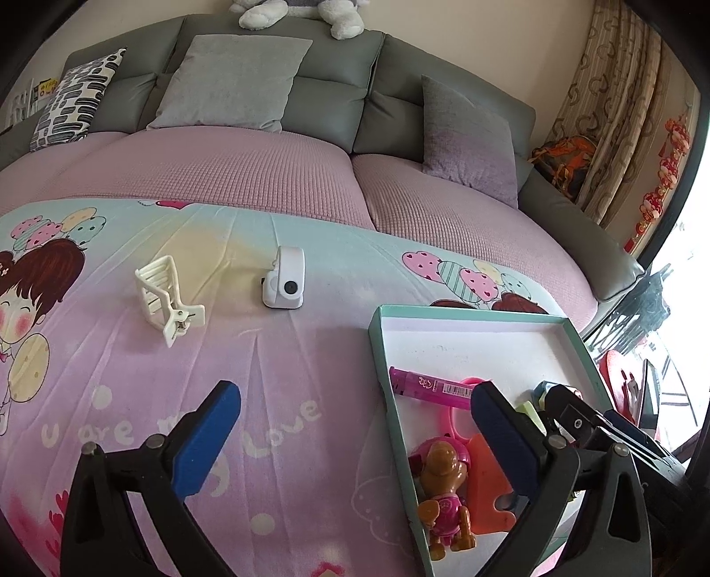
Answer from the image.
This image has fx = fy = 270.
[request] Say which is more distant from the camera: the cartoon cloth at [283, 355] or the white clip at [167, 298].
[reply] The cartoon cloth
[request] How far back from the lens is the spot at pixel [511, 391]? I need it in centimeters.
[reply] 21.8 cm
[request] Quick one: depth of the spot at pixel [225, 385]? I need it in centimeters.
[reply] 9.9 cm
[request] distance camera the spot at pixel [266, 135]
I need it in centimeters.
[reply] 56.2 cm
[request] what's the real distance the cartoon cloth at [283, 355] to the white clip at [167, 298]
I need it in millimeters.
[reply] 91 mm
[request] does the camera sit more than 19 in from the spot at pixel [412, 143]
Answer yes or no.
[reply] Yes
